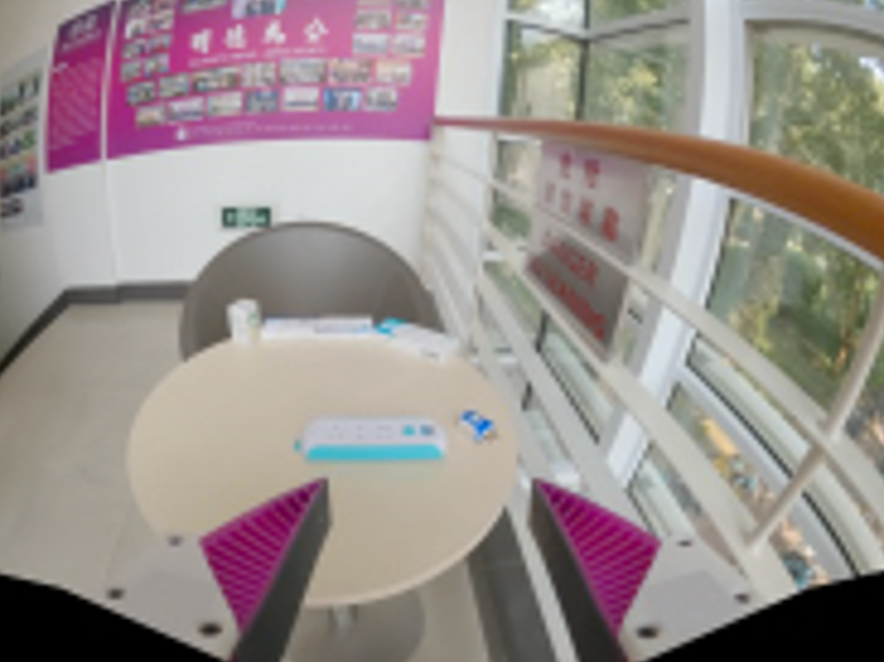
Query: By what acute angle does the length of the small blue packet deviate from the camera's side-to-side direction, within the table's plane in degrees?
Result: 4
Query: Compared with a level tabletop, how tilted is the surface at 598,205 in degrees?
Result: 90
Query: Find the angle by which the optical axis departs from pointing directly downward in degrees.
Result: 61
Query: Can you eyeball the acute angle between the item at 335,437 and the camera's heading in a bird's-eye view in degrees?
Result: 80
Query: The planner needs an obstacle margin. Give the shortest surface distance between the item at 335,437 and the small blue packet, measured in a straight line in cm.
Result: 5.0
